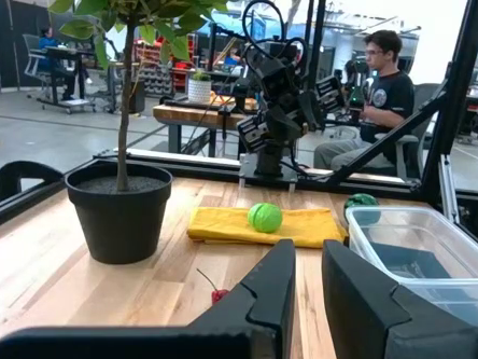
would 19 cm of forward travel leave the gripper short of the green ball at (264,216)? Yes.
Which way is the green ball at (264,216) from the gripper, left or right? left
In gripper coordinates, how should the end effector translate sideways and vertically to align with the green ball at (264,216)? Left 3.9 cm / down 15.3 cm.
